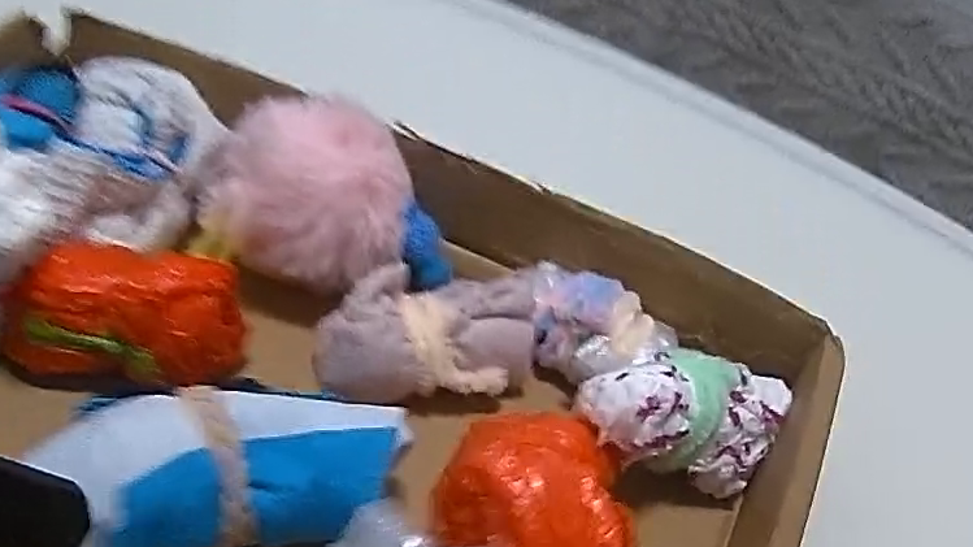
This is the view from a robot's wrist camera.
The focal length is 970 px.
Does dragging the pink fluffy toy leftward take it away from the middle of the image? yes
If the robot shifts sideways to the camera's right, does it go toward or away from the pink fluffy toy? away from
